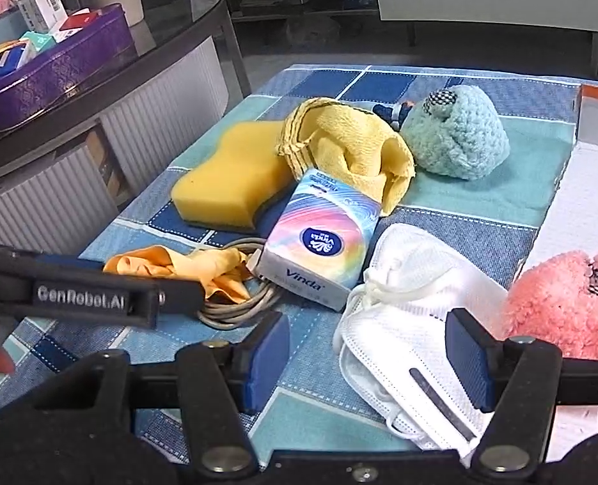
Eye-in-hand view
Q1. Checking: how far is the surface at x=556, y=86 from my camera right now? [meters] Leave out the unit.
A1. 0.369

Q2. Camera-wise, the surface at x=514, y=130 or the surface at x=359, y=144, which is closer?
A2. surface at x=359, y=144

Q3. The surface at x=144, y=160 or the surface at x=243, y=377: which one is farther away from the camera?
A3. surface at x=144, y=160

